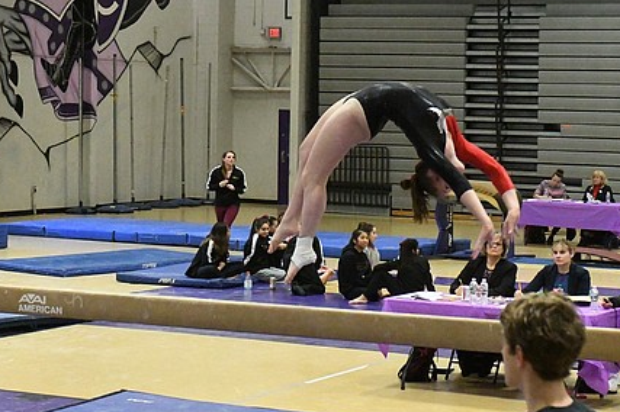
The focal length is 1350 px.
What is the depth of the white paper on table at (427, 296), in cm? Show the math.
Edges: (406, 296), (441, 298)
Real span ~ 28.0 cm
Apparent span = sqrt((441 - 406)**2 + (298 - 296)**2) = 35 px
Distance from the camera = focal length * real span / apparent span = 1350 * 28.0 / 35 = 1080.0 cm
